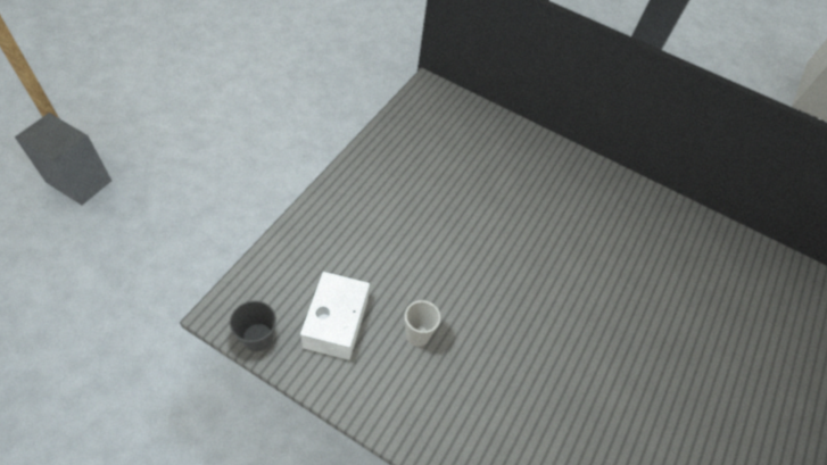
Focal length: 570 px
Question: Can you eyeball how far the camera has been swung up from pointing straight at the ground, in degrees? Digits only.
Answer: 35

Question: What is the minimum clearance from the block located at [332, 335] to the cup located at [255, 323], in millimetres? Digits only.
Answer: 51

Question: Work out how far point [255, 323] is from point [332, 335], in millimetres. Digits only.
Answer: 178

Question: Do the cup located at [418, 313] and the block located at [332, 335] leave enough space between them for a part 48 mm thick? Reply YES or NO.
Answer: YES

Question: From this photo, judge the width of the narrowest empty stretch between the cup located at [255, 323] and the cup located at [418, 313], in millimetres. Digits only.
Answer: 247

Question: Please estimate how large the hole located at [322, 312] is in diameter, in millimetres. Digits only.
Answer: 30

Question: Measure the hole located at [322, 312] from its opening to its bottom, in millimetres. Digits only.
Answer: 37

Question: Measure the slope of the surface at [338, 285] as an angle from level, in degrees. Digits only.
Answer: 0

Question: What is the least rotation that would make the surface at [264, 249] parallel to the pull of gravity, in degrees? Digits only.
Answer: 90

